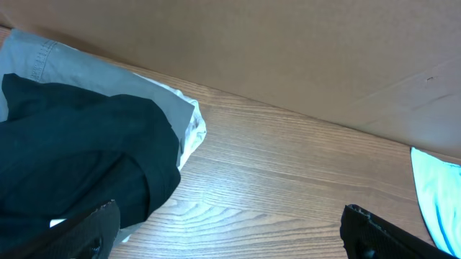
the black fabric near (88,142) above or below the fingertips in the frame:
above
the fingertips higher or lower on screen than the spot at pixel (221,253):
higher
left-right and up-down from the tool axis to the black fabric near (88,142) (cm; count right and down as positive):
[-17.6, 6.8]
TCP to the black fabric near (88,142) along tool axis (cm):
18.0
